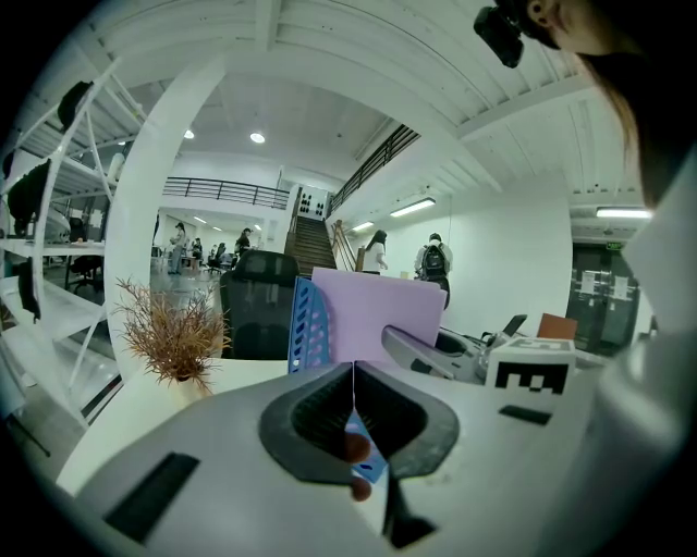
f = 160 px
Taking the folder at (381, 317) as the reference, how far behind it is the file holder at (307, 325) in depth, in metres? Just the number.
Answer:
0.07
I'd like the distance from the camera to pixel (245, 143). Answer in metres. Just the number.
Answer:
4.37
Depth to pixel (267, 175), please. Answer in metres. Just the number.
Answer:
5.58
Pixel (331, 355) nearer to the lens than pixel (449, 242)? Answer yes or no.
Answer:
yes
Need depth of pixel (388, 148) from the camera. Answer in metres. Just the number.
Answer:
2.76
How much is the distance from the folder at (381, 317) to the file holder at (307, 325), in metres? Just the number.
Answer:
0.14
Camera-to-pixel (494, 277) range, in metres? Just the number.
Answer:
1.94
